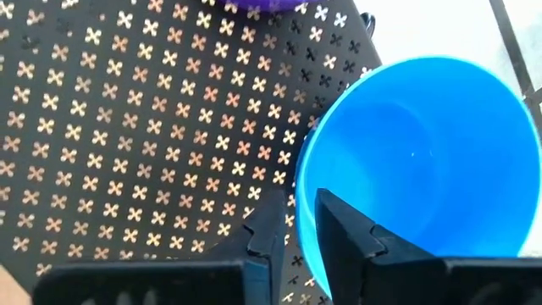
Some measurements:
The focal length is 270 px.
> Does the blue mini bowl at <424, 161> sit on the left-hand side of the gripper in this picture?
No.
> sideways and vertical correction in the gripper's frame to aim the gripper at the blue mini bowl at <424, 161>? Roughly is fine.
0.11 meters right, 0.03 meters down.
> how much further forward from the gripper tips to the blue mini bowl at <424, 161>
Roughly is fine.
0.10 meters.
